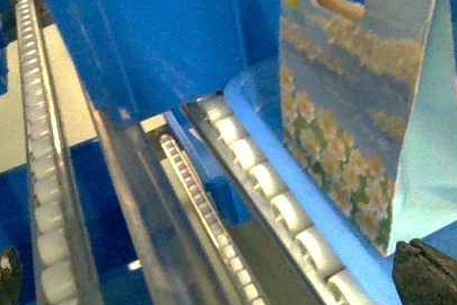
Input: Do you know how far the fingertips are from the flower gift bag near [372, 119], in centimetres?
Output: Straight-line range from the fingertips to the flower gift bag near [372, 119]: 15.9 cm.
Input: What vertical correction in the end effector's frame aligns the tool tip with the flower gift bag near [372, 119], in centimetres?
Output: For the arm to point straight at the flower gift bag near [372, 119], its up/down shift in the gripper's frame is 2.6 cm down.
